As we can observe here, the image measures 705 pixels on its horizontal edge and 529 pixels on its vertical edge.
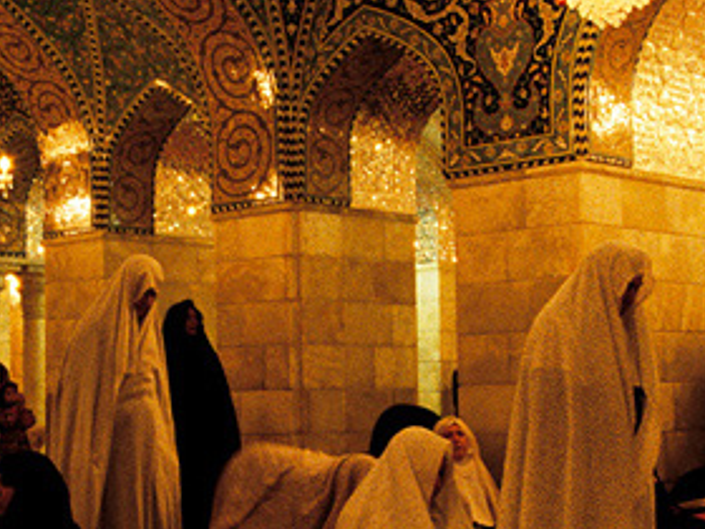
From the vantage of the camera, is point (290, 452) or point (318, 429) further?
point (318, 429)

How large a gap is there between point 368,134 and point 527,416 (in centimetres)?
488

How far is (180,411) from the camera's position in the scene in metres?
5.50

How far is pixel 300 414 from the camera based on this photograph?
8.15 metres

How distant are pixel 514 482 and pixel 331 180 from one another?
463 cm

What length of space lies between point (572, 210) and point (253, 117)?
88.0 inches

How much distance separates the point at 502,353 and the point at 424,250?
5.68 m

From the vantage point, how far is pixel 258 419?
8.32m

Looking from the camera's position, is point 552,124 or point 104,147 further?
point 104,147

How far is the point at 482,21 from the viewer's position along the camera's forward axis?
7.50 m

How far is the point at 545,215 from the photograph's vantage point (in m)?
7.18

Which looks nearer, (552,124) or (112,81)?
(552,124)

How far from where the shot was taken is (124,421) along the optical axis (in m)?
4.87

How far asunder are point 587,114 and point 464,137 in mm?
733

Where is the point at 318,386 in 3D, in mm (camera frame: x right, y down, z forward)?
(-202, 717, 8225)

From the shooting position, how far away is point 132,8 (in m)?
9.07

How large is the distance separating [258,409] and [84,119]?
2673mm

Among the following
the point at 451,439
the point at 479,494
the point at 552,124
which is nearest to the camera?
the point at 451,439

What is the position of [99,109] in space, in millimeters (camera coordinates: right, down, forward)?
(-1750, -1070, 9630)

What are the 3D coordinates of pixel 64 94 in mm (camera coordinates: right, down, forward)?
(-2014, -1187, 9718)

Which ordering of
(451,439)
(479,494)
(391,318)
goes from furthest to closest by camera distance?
(391,318), (479,494), (451,439)

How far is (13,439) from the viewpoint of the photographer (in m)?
7.69

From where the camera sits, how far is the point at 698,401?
755cm
